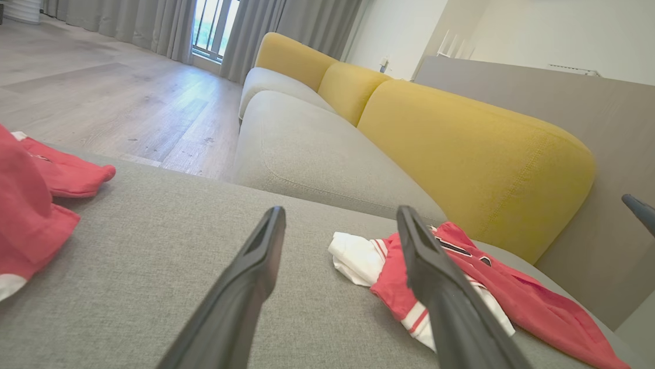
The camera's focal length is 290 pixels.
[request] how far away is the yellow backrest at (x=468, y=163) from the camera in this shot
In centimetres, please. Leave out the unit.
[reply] 84
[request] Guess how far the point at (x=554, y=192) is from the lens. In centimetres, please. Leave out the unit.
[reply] 71
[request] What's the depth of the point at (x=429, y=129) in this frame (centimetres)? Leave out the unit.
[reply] 105
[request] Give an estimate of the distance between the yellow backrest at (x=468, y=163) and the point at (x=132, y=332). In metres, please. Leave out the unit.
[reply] 0.87
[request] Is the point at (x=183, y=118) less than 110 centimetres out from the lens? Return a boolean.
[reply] False
